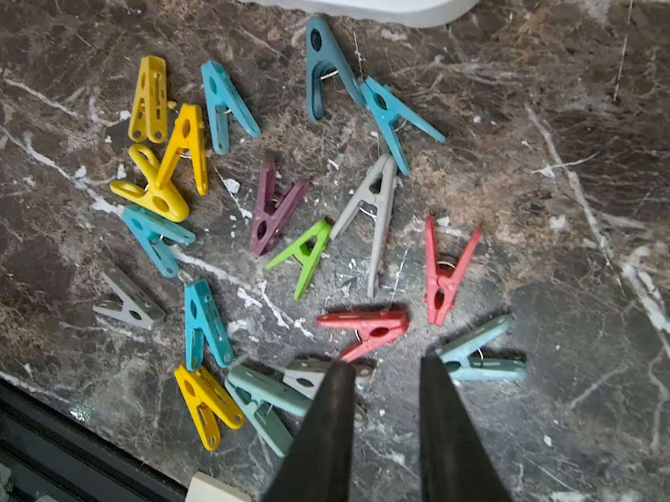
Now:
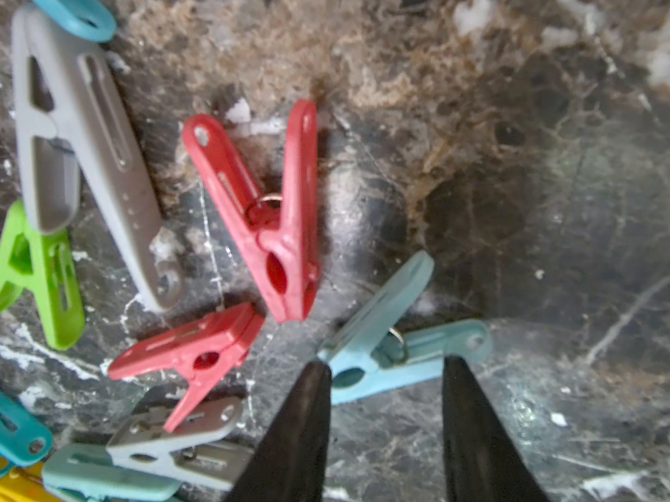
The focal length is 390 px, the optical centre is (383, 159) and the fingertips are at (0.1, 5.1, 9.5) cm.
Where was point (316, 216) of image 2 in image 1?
[461, 280]
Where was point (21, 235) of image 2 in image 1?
[315, 236]
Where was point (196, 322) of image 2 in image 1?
[375, 312]
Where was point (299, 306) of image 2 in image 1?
[441, 319]
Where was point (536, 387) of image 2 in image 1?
[540, 415]
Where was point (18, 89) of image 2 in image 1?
[365, 181]
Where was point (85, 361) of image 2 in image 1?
[288, 314]
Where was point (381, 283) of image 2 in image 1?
[477, 325]
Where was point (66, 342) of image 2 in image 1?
[299, 298]
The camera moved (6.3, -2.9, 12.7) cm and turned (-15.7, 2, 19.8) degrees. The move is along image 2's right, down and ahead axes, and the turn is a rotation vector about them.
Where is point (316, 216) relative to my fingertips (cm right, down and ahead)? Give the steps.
Match in image 1: (461, 280)
Lens distortion: small
With the camera's turn undone = (461, 280) rotated by (15.7, -2, -19.8) degrees = (461, 142)
Disparity in x = 461 - 316 = 145 px
Pixels from centre = 461 - 383 = 78 px
Depth = (focal length * move right - pixels from centre * move ahead) / disparity = (390 * 6.3 - 78 * 12.7) / 145 = (2457 - 990.6) / 145 = 1466.4 / 145 = 10.1 cm
Right of the camera = (x - centre x) * depth / focal length = (316 - 383) * 10.1 / 390 = -1.7 cm
Down from the camera = (y - centre y) * depth / focal length = (216 - 159) * 10.1 / 390 = 1.5 cm
Offset = (right, down, depth) - fingertips = (-1.7, 1.5, 10.1) - (0.1, 5.1, 9.5) = (-1.8, -3.6, 0.6) cm
Between the fingers? no
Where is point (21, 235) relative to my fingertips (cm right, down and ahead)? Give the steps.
Match in image 1: (315, 236)
Lens distortion: small
With the camera's turn undone = (315, 236) rotated by (15.7, -2, -19.8) degrees = (314, 151)
Disparity in x = 314 - 21 = 293 px
Pixels from centre = 314 - 383 = -69 px
Depth = (focal length * move right - pixels from centre * move ahead) / disparity = (390 * 6.3 - (-69) * 12.7) / 293 = (2457 - (-876.3)) / 293 = 3333.3 / 293 = 11.4 cm
Right of the camera ~ -10.7 cm
Down from the camera ~ 2.1 cm
Offset = (right, down, depth) - fingertips = (-10.7, 2.1, 11.4) - (0.1, 5.1, 9.5) = (-10.8, -3.0, 1.9) cm
Between the fingers? no
